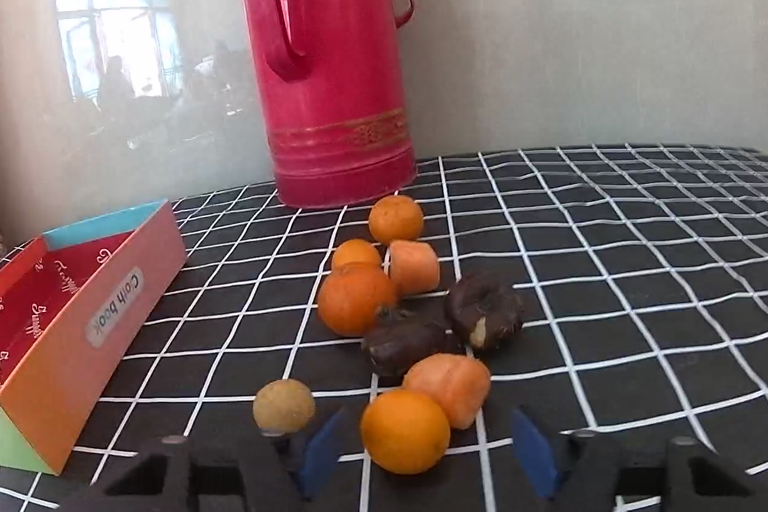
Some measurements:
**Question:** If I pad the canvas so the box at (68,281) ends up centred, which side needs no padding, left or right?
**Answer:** Right

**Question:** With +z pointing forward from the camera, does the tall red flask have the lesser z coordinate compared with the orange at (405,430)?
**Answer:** No

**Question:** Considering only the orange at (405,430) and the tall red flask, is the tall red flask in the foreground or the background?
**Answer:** The background

